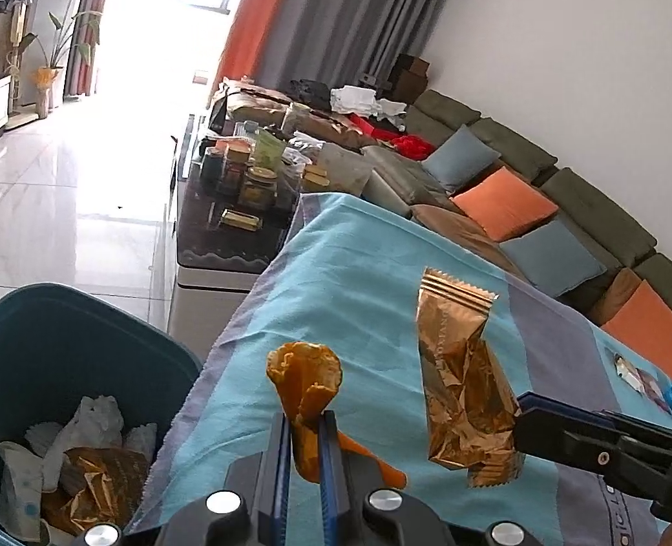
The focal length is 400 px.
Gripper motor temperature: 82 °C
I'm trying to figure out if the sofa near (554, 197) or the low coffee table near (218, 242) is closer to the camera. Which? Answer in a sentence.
The nearer one is the low coffee table.
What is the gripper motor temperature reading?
82 °C
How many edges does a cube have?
12 edges
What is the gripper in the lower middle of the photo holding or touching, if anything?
It is holding a piece of orange peel between its jaws.
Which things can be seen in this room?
Sofa, cushions, jars, bin, curtains, potted plant, wrapper
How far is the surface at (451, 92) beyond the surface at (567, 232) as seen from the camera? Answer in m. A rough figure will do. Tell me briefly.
Around 1.3 m, I think.
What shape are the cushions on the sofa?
Roughly square
